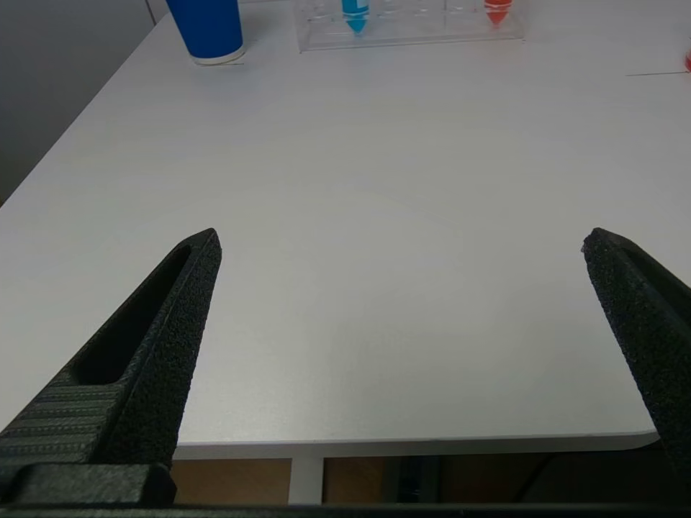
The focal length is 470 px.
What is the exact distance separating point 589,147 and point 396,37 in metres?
0.260

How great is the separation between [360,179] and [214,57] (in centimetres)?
27.1

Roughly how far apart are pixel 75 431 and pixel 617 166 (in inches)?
13.93

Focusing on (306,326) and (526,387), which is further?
(306,326)

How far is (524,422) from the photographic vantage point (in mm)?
202

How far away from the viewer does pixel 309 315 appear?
25.6 cm

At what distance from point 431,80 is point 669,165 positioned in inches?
8.50

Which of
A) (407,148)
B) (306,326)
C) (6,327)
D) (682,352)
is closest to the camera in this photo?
(682,352)

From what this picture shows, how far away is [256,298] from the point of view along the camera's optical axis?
0.881 feet

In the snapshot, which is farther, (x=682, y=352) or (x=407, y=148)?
(x=407, y=148)

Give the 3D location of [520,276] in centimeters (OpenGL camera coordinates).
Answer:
(10.0, -1.0, -26.0)

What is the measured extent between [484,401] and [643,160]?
231 mm

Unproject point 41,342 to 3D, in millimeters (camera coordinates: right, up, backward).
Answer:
(-168, -46, -263)

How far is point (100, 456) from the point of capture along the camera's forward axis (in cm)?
6.7

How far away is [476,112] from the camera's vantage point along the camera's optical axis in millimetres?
386

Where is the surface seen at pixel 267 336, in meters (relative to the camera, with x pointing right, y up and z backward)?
(-0.041, -0.041, -0.249)

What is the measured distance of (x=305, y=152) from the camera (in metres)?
0.367

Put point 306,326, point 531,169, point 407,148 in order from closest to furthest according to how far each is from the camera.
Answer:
point 306,326 < point 531,169 < point 407,148

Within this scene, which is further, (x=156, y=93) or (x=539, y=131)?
(x=156, y=93)

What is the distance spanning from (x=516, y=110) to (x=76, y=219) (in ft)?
1.155

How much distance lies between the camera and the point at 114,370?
0.274 ft

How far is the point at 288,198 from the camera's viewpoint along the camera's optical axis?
1.081 feet

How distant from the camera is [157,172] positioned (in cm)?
36.7
